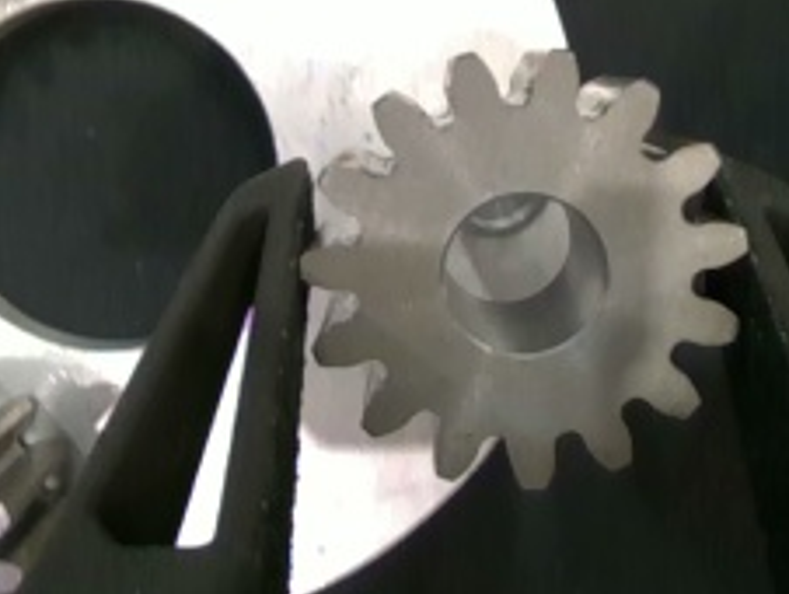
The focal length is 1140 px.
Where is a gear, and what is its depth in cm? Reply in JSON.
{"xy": [511, 207], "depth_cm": 11.1}
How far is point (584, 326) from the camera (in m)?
0.103
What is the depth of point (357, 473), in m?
0.169
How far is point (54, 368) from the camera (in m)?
0.166
